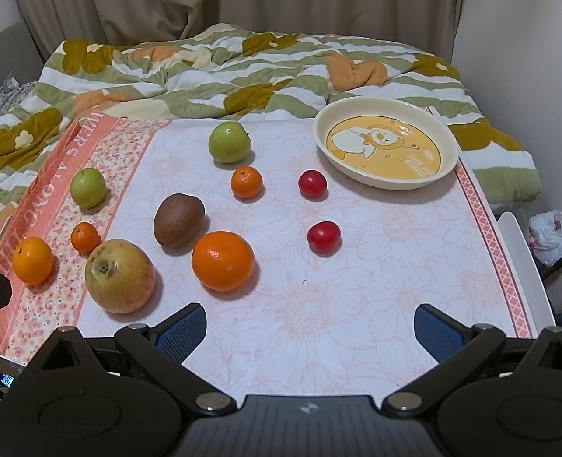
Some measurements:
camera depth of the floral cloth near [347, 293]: 30.1 cm.
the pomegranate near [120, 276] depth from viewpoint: 26.4 cm.
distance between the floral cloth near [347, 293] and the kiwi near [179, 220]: 18.2 cm.
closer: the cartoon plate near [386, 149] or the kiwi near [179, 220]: The kiwi.
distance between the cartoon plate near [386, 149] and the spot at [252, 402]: 42.3 cm.
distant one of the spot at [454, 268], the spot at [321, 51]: The spot at [321, 51].
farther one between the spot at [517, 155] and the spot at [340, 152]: The spot at [517, 155].
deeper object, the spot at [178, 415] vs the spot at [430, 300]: The spot at [430, 300].
